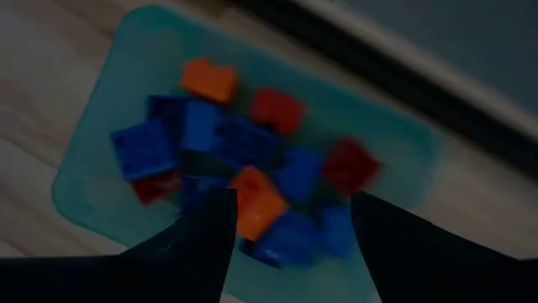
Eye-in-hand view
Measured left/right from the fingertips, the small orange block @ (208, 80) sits 52 millimeters left.
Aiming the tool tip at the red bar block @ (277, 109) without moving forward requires 7 millimeters left and 20 millimeters up.
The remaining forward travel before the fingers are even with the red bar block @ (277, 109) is 79 millimeters.
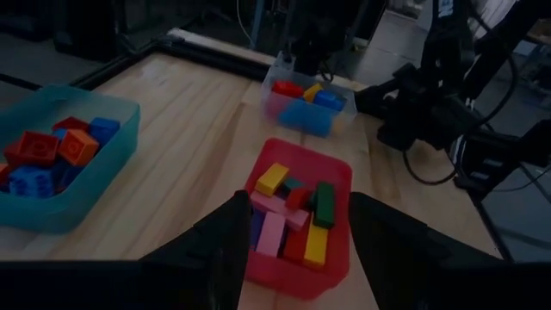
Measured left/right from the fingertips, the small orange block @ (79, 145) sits 246 millimeters left.
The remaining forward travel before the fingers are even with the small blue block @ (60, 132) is 242 millimeters.
